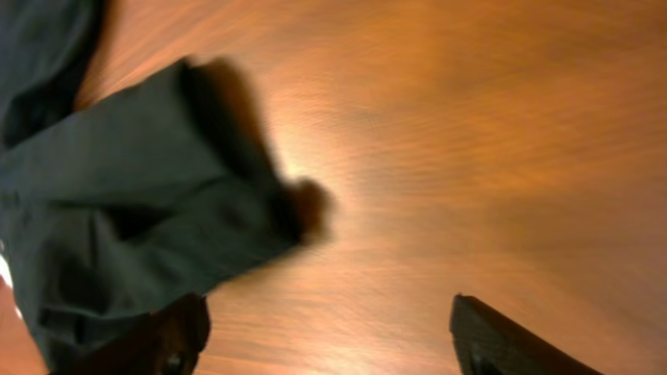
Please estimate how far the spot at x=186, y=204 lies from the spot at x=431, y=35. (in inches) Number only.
7.2

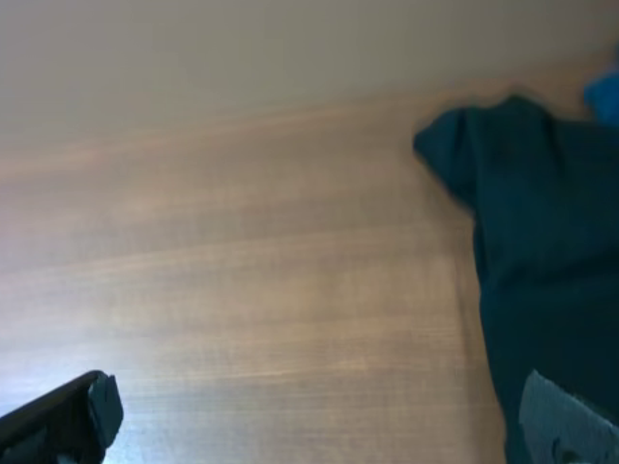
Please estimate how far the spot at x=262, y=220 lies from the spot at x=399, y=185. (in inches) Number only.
5.7

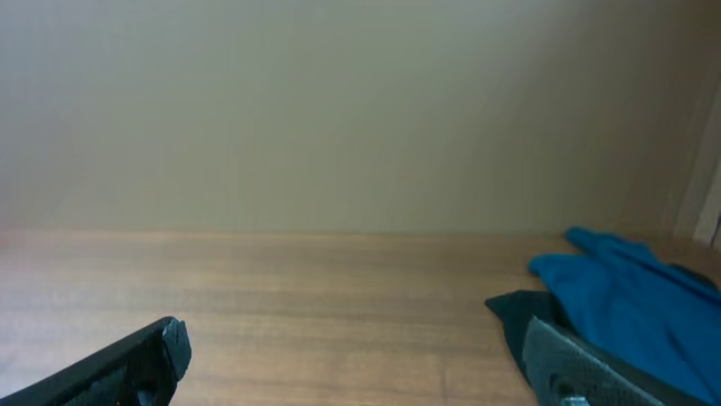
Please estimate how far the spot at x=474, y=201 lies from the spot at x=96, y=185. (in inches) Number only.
25.9

